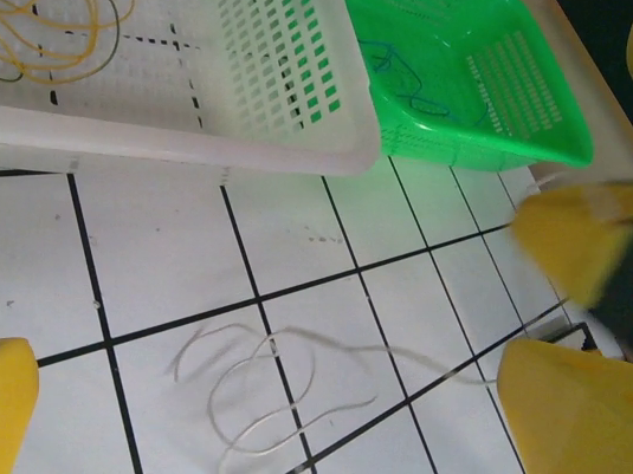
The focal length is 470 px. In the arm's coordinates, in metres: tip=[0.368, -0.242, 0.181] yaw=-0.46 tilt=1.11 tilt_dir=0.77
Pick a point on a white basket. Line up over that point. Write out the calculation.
White basket: at (285, 62)
Spot straight below the gripper: (56, 422)
Error right in the image ~ 0.084 m
Error up in the image ~ 0.219 m
Image right, in the arm's axes = (cos(yaw), sin(yaw)) = (cos(-0.46), sin(-0.46)) = (0.896, -0.444)
Image up, in the arm's axes = (-sin(yaw), cos(yaw)) = (0.444, 0.896)
Move = error right * image right + error up * image up = 0.084 * (0.896, -0.444) + 0.219 * (0.444, 0.896) = (0.173, 0.159) m
New position = tip + move = (0.368, -0.242) + (0.173, 0.159) = (0.541, -0.083) m
Distance to move = sqrt(0.173**2 + 0.159**2) = 0.235 m
Lined up before moving (within 0.02 m)? 0.235 >= 0.02, so no
